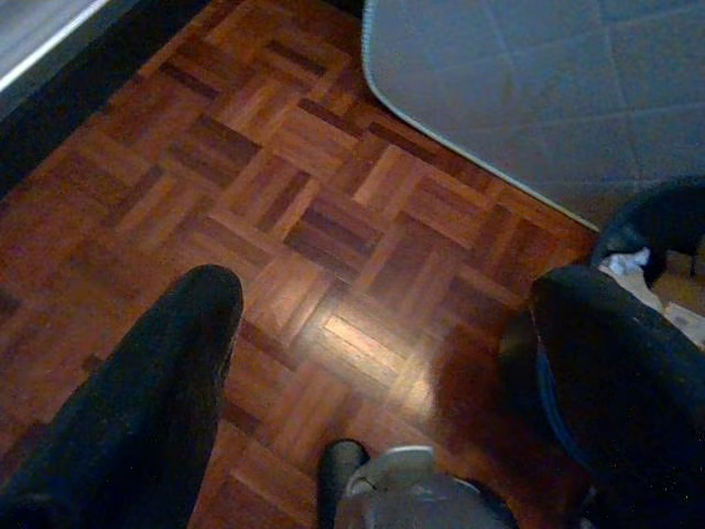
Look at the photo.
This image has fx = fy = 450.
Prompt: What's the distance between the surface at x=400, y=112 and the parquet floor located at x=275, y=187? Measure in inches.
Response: My estimate is 9.5 inches.

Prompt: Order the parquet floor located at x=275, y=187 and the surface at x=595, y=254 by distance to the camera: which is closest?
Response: The surface at x=595, y=254.

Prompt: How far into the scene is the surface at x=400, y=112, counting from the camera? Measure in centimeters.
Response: Depth: 73.7 centimeters.

